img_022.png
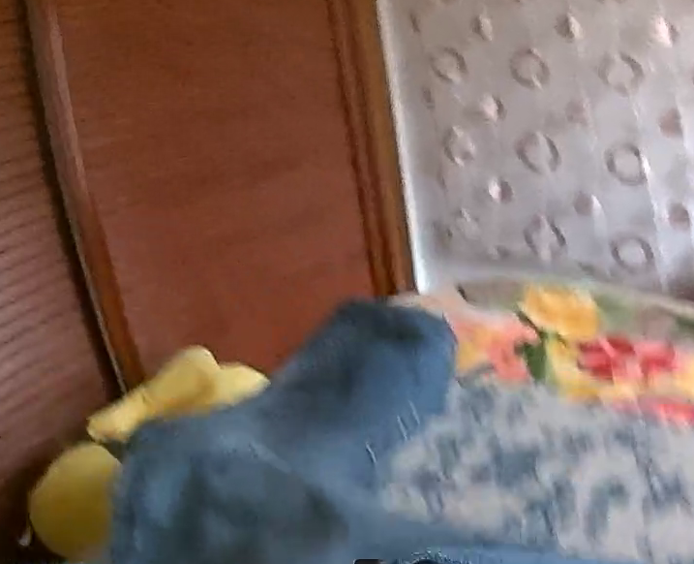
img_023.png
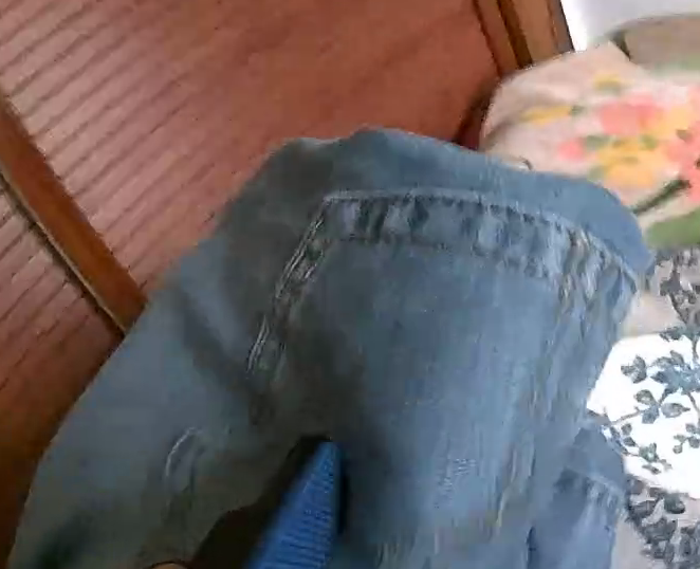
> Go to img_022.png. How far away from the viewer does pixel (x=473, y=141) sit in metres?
It's 2.21 meters away.
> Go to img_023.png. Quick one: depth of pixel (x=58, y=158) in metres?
Depth: 0.56 meters.
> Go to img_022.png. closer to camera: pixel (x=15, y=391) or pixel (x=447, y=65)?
The closer one is pixel (x=15, y=391).
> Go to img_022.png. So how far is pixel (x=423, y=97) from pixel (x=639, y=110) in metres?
It comes to 0.80 meters.
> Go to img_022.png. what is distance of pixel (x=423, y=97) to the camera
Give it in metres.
Somewhere near 2.26 meters.
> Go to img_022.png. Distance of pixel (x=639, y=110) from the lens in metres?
About 1.81 meters.
